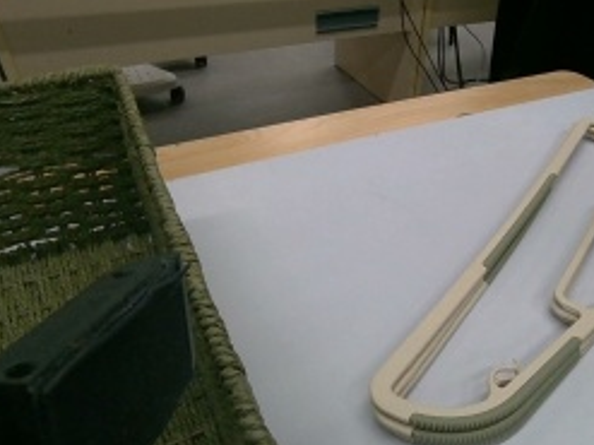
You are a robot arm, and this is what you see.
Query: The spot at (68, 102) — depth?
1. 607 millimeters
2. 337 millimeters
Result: 2. 337 millimeters
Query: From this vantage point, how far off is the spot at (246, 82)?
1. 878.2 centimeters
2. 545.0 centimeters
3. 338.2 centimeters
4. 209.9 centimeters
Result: 4. 209.9 centimeters
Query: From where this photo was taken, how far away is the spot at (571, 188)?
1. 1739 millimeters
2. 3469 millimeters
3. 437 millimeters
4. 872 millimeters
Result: 3. 437 millimeters
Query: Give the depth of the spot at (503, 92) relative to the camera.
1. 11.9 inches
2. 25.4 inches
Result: 2. 25.4 inches
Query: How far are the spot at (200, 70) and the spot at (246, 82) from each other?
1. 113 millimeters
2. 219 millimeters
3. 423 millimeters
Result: 2. 219 millimeters
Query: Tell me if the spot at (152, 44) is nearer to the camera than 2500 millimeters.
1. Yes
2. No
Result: 1. Yes
